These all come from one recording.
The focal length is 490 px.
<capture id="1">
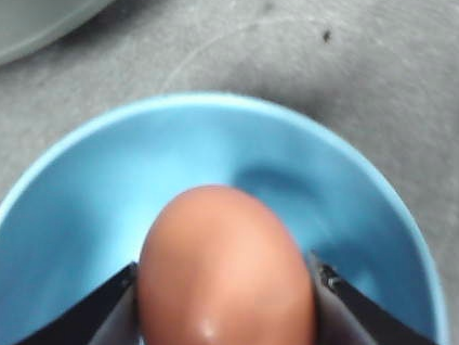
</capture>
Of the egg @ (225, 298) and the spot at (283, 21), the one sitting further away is the spot at (283, 21).
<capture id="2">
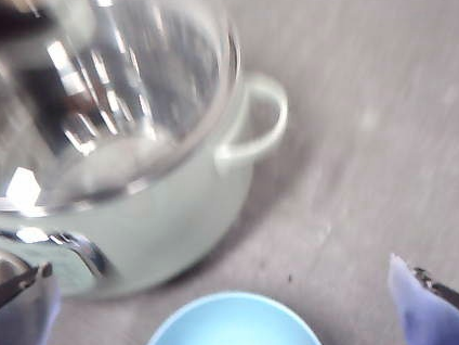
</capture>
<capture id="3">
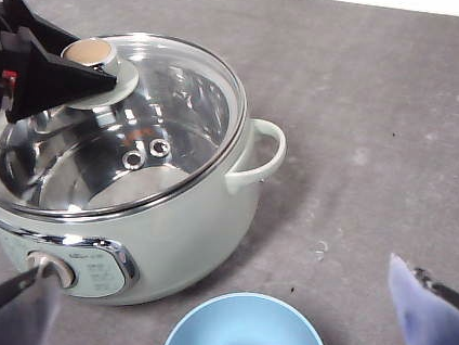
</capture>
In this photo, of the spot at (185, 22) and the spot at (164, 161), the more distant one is the spot at (185, 22).
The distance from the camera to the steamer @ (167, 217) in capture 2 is 315 mm.
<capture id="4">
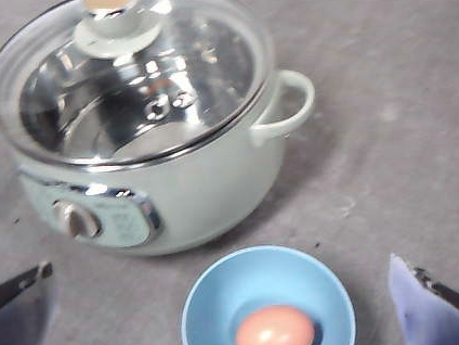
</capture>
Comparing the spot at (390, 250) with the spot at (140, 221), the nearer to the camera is the spot at (140, 221).
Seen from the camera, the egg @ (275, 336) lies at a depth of 351 mm.
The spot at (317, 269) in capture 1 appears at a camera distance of 116 mm.
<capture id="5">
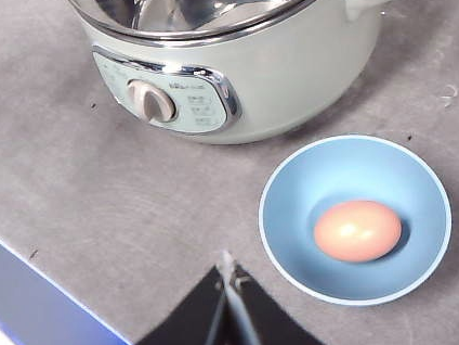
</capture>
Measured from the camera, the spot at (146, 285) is 385 mm away.
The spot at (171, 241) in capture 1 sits 108 mm from the camera.
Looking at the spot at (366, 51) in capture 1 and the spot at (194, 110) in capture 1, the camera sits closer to the spot at (194, 110) in capture 1.
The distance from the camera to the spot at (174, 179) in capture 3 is 522 mm.
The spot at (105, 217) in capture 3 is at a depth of 345 mm.
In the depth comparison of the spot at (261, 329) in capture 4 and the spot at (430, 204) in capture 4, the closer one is the spot at (261, 329) in capture 4.
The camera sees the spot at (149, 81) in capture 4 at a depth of 498 mm.
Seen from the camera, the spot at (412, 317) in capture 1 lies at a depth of 103 mm.
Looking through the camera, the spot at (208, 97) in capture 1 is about 127 mm away.
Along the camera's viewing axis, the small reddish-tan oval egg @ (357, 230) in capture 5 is 331 mm out.
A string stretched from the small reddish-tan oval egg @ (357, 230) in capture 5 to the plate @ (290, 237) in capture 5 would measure 48 mm.
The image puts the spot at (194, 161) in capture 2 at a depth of 304 mm.
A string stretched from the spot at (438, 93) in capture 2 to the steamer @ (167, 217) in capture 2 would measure 332 mm.
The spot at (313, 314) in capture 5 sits 346 mm from the camera.
